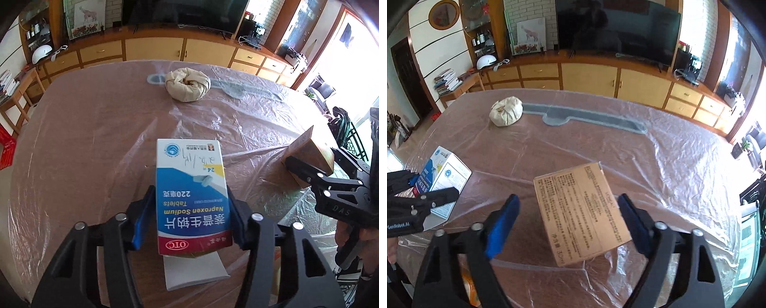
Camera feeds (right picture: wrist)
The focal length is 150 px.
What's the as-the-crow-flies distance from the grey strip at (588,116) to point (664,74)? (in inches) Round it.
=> about 58in
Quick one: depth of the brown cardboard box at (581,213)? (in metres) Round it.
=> about 0.08m
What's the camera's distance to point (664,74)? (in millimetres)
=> about 1045mm
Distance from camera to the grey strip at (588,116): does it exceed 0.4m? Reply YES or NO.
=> NO
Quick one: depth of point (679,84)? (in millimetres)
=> about 1024mm
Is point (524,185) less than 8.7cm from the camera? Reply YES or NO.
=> NO
